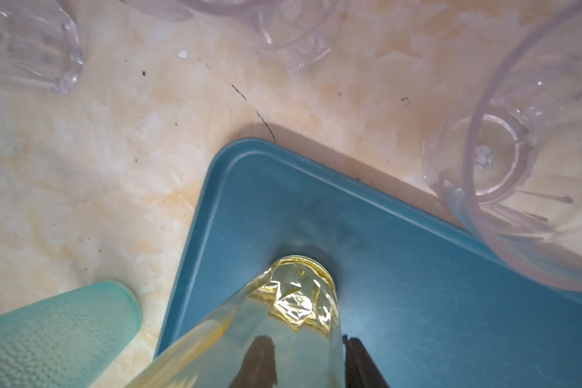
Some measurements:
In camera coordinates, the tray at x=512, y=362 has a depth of 0.175 m.
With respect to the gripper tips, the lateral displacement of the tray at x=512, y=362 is 0.144 m to the right.
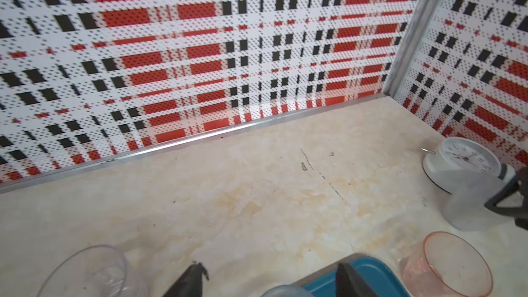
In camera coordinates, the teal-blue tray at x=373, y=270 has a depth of 0.321 m.
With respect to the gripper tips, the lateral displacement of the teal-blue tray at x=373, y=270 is 0.158 m to the right.
